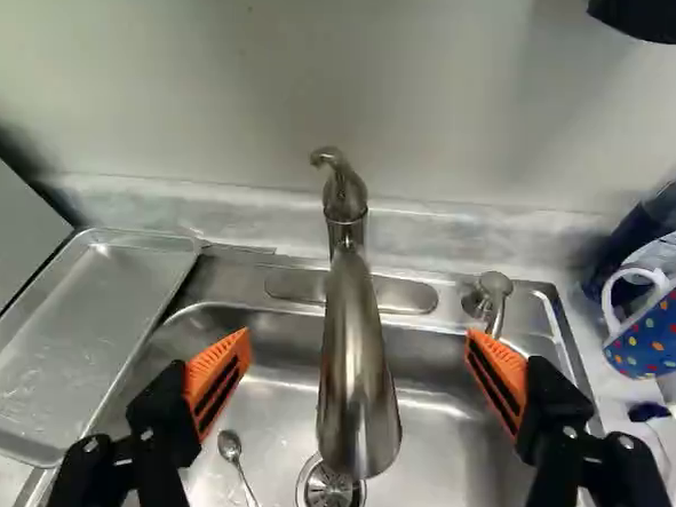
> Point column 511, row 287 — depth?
~332 mm
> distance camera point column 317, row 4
~256 mm
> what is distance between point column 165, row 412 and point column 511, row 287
~369 mm
